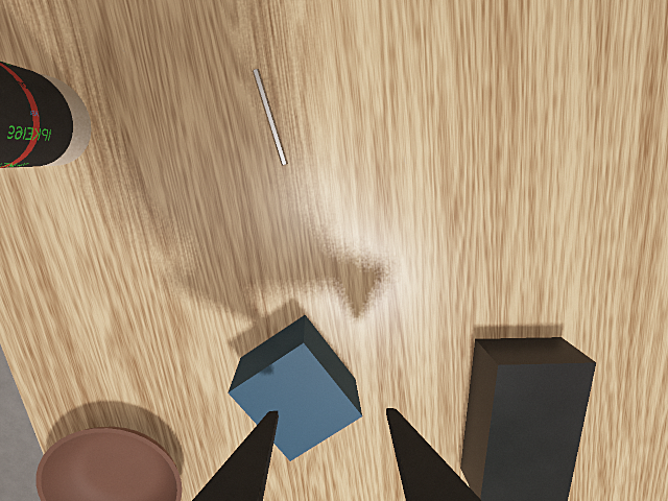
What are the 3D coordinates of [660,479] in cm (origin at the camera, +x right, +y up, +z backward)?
(24.3, -17.1, -27.3)

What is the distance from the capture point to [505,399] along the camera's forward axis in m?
0.211

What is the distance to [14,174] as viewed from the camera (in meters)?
0.195

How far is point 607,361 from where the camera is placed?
0.802 ft

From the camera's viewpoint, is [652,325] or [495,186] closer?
[495,186]

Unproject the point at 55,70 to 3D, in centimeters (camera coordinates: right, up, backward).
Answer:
(-14.0, 9.0, -18.4)

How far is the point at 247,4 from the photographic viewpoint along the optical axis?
181 mm

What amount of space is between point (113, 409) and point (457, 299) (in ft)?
0.751

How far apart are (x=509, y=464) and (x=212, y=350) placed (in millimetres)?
195

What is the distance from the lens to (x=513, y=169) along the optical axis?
8.23 inches

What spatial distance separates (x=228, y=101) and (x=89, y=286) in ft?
0.437

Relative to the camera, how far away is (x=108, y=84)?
187 millimetres

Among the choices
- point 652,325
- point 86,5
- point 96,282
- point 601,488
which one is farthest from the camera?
point 601,488

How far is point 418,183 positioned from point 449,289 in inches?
2.71

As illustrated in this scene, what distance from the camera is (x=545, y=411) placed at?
215 mm

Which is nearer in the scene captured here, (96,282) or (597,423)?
(96,282)

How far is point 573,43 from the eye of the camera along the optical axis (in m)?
0.194
